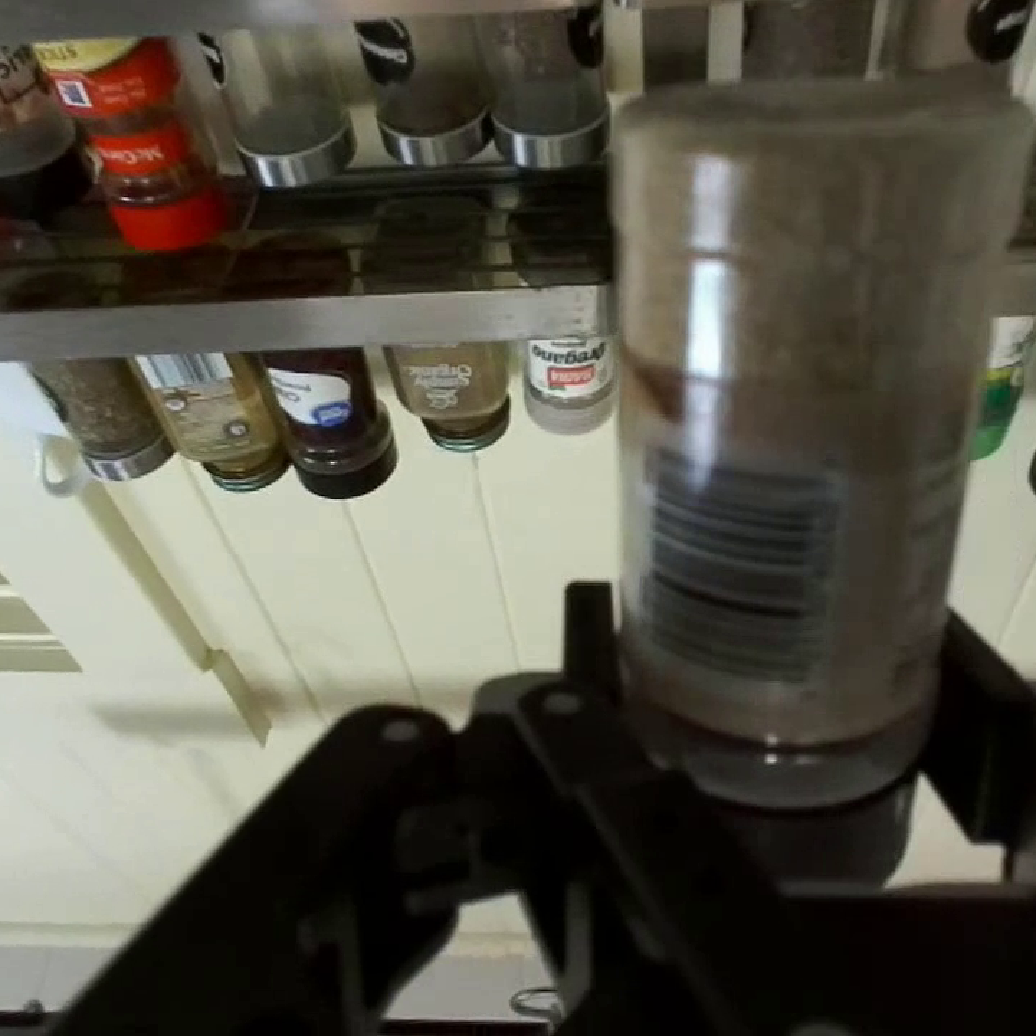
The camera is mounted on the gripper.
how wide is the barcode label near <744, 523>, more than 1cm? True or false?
True

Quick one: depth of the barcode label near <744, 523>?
12.2cm

